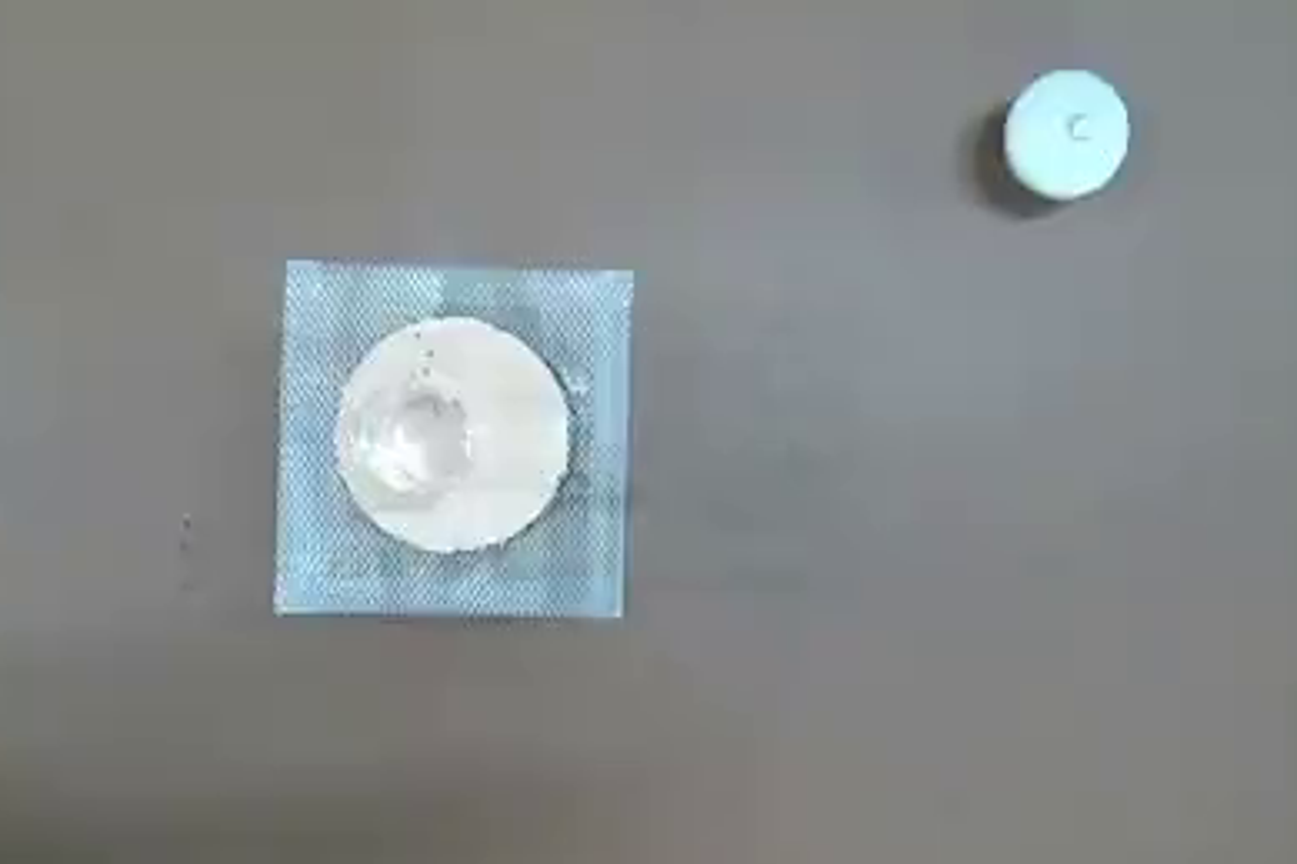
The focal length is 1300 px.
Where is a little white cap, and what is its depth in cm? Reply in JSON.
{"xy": [1065, 141], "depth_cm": 53.9}
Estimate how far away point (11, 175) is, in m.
0.582
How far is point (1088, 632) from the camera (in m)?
0.593
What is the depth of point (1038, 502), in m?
0.588
